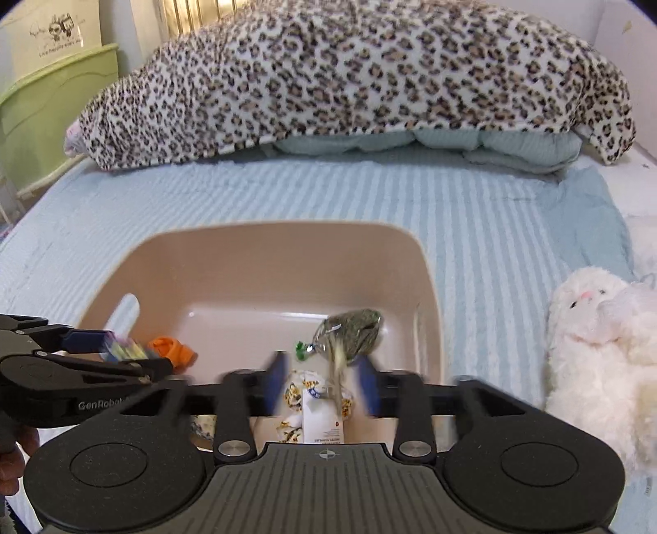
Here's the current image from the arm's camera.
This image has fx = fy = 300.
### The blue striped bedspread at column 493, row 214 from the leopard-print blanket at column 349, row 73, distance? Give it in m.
About 0.334 m apart.

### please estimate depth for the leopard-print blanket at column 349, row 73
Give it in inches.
It's 17.0 in away.

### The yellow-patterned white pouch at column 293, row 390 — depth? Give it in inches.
The camera is 10.0 in from the yellow-patterned white pouch at column 293, row 390.

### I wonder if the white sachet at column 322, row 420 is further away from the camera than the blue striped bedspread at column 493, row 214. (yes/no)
no

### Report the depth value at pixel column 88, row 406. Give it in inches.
Around 3.9 in.

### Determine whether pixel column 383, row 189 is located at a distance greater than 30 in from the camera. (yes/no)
no

